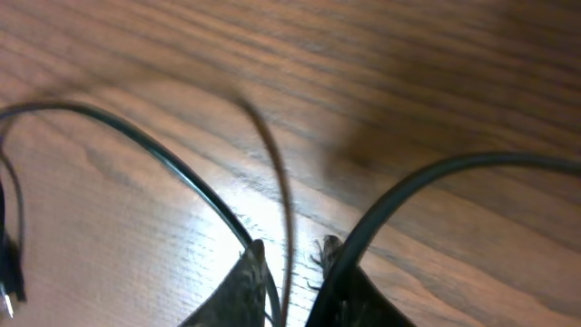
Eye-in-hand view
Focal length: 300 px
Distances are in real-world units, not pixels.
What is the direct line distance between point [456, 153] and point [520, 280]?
2.4 inches
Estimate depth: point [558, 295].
4.7 inches
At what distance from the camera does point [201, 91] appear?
5.4 inches
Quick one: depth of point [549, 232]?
4.6 inches
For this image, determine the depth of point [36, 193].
6.6 inches
